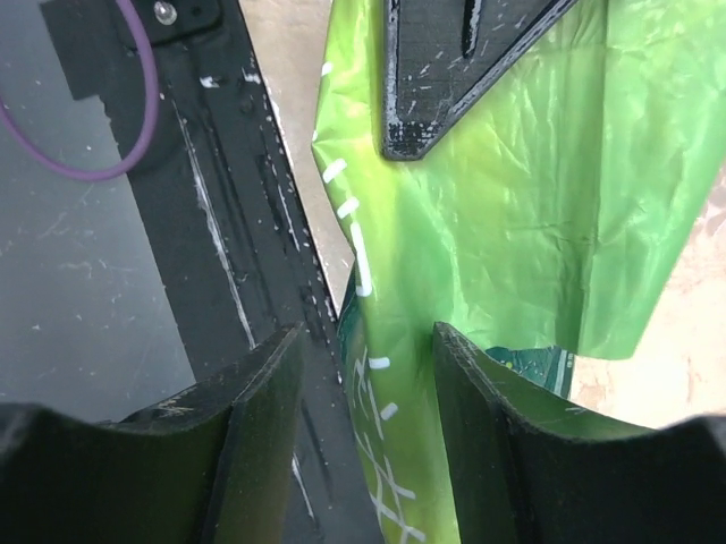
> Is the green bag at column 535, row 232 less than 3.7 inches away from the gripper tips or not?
yes
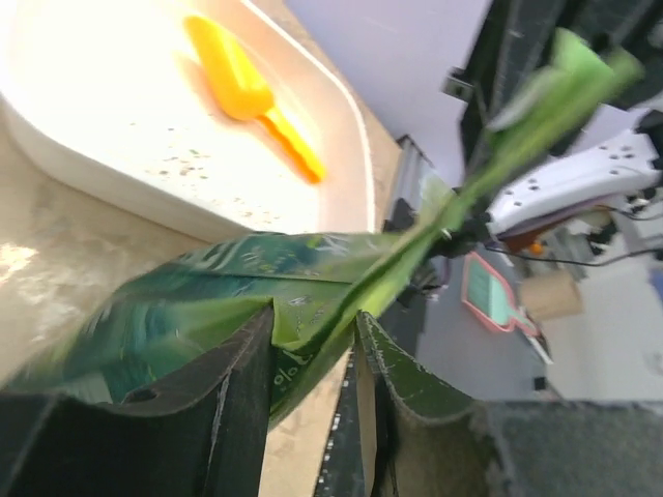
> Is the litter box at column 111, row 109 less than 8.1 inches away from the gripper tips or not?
no
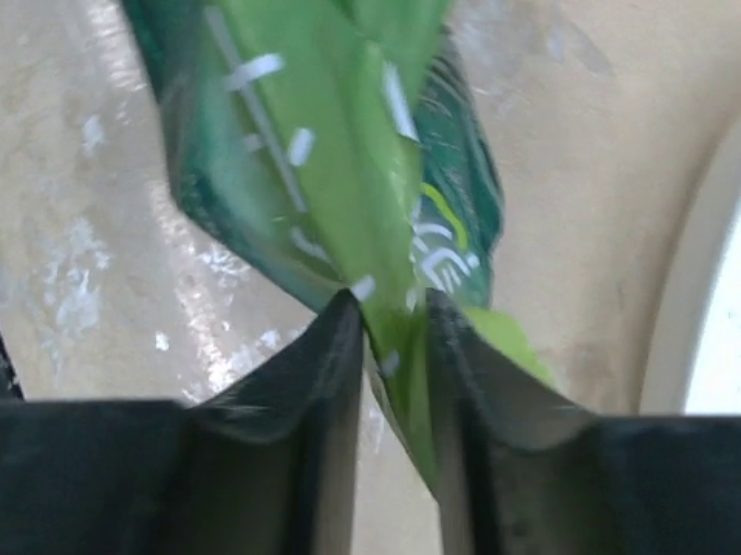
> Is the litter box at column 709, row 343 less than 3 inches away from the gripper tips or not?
no
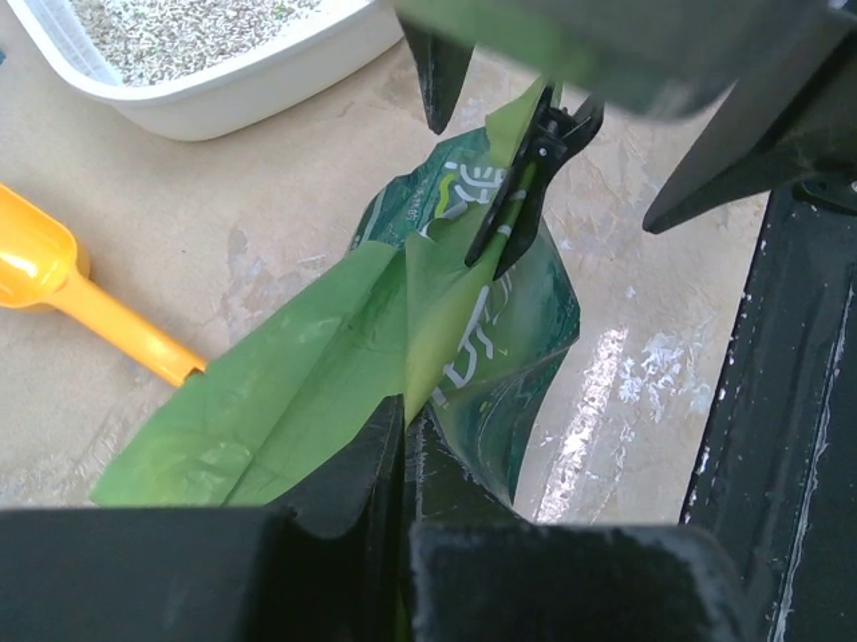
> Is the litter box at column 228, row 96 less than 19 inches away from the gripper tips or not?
yes
